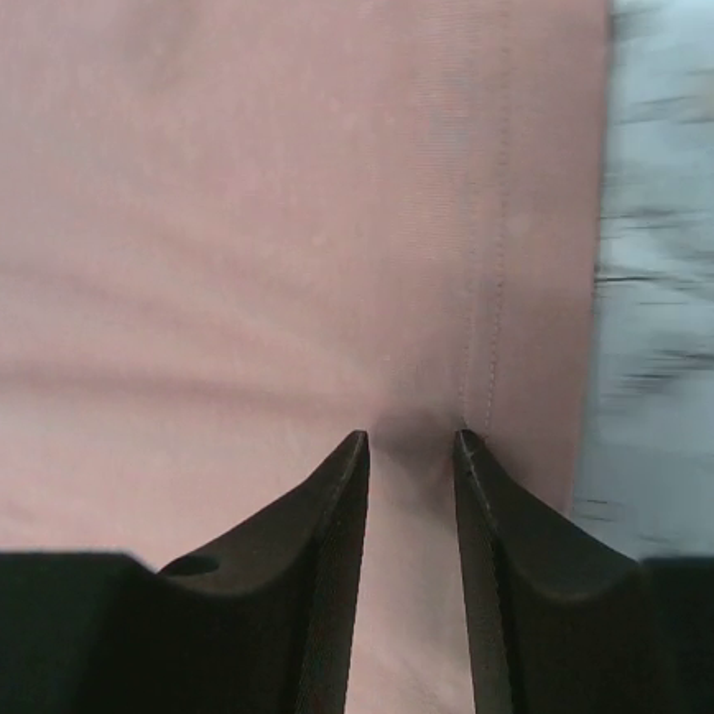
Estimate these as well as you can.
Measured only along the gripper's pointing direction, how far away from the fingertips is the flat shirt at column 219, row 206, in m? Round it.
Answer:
0.06 m.
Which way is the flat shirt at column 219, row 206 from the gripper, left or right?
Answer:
Left.
